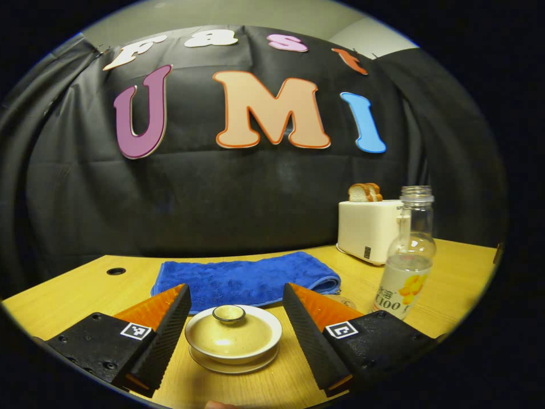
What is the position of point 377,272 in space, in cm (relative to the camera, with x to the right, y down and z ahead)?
(23.5, 16.0, 32.1)

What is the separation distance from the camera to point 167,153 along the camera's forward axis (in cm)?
41.3

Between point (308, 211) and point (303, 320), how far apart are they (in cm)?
45.0

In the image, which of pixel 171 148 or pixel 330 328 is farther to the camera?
pixel 171 148

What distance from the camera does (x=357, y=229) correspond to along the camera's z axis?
42.7cm

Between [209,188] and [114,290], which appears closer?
[114,290]

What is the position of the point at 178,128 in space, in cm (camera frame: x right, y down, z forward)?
(-24.8, -24.6, 41.2)

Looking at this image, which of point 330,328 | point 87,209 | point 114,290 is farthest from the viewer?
point 87,209

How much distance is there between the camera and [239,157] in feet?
1.522

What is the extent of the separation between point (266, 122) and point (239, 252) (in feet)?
1.395

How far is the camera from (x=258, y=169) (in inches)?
18.89

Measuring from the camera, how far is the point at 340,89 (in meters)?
0.548

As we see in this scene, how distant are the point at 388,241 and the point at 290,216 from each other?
0.282 meters

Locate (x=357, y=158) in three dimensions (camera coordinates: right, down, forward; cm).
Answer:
(30.1, -17.5, 56.2)

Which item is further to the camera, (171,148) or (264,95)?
(264,95)

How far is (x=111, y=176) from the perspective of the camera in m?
0.370

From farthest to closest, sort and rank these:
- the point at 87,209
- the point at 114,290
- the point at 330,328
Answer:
the point at 87,209 > the point at 114,290 > the point at 330,328

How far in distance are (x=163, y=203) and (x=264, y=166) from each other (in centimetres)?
30.2

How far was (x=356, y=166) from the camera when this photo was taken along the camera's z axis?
1.843 feet

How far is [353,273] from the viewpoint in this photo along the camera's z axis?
1.117ft

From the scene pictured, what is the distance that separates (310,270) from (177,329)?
0.868ft

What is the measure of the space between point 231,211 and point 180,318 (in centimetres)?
39.4

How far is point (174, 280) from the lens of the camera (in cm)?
26.0
